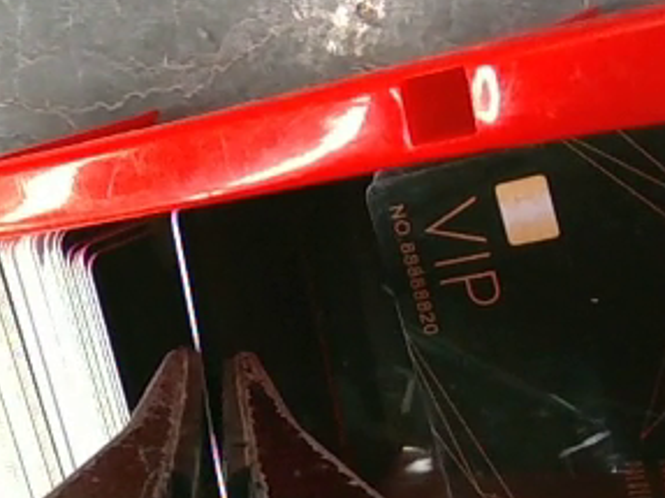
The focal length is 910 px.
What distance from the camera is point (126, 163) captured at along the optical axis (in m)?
0.110

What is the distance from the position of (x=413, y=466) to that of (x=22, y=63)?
127mm

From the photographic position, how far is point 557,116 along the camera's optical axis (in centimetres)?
8.9

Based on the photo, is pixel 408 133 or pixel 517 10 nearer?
pixel 408 133

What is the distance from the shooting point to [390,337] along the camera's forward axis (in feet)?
0.576

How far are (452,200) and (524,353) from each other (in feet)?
0.094

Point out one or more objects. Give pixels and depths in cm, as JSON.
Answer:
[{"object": "dark card", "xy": [552, 330], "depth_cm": 15.5}]

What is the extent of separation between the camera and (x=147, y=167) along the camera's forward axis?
0.358 ft

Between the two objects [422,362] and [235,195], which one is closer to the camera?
[235,195]

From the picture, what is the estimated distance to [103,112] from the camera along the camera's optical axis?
204 millimetres

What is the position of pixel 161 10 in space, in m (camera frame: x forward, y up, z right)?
(0.191, 0.051, -0.037)

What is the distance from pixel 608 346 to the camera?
0.502 feet

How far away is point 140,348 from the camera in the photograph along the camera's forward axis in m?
0.151

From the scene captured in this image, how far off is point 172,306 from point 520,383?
6.1 centimetres

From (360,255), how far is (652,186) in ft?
0.179

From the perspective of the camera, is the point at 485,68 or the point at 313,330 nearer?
the point at 485,68

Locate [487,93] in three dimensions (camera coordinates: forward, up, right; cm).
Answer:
(9.0, 1.5, 1.5)

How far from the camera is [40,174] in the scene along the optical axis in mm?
116
